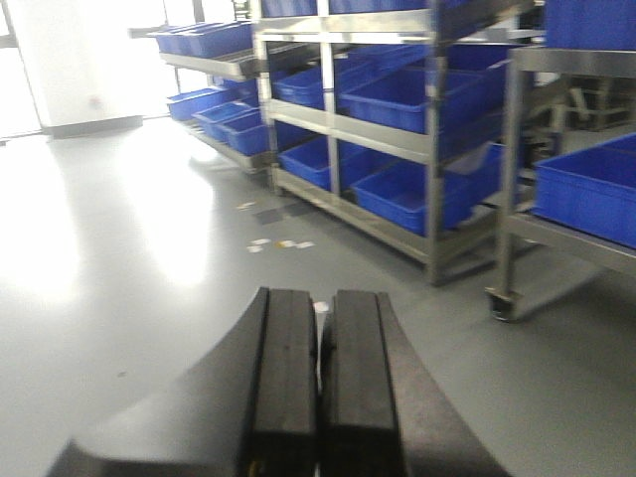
Operator: Tell me which of the spot at pixel (319, 399) and the spot at pixel (558, 176) is more distant from the lens.
Robot: spot at pixel (558, 176)
Operator: How far into the scene is the spot at pixel (109, 245), counting from the camera? (in cm)
Robot: 231
Operator: Which is farther away in this picture, the spot at pixel (254, 213) or the spot at pixel (274, 311)?
Robot: spot at pixel (254, 213)
Operator: Could you tell me how far apart the spot at pixel (109, 245) and the spot at pixel (154, 420) really are? (in cm)
Robot: 242
